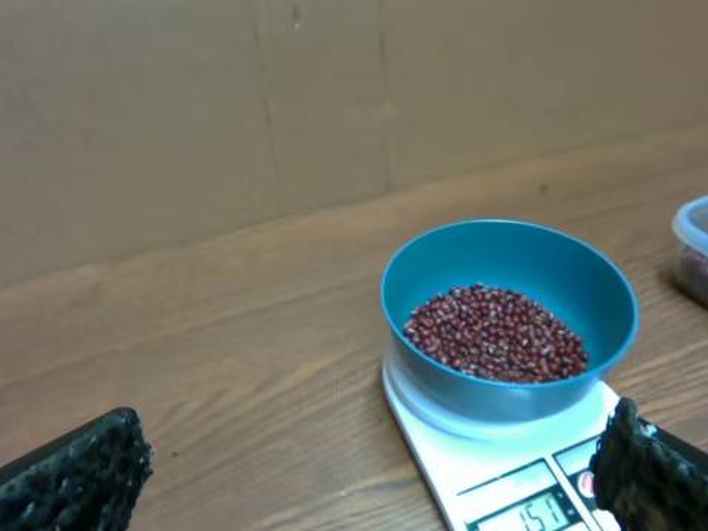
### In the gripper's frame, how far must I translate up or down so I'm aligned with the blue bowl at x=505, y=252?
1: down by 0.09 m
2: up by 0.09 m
1

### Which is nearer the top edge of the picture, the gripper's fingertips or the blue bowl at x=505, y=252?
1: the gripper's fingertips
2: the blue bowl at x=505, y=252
2

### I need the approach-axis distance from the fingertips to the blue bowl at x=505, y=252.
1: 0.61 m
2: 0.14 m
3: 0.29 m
3

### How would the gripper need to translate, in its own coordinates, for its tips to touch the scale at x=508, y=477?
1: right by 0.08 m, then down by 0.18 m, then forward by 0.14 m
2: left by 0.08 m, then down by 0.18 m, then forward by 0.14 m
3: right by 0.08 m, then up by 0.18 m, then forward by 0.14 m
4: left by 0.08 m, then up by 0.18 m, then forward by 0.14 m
1

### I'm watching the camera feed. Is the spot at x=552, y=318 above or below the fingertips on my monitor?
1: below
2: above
2

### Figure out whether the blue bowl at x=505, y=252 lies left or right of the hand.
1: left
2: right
2

